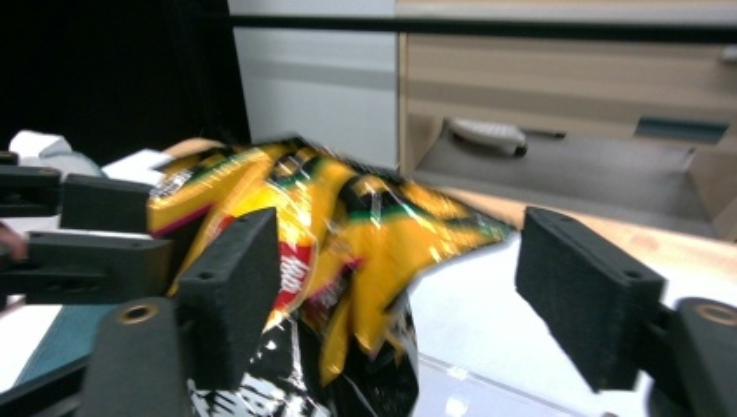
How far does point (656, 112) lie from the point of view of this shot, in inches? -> approximately 44.9 in
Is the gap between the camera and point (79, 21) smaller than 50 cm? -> nope
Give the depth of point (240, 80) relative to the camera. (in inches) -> approximately 55.7 in
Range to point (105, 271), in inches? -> approximately 5.2 in
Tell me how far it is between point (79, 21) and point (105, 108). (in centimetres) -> approximately 25.5 cm
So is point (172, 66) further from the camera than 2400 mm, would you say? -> nope
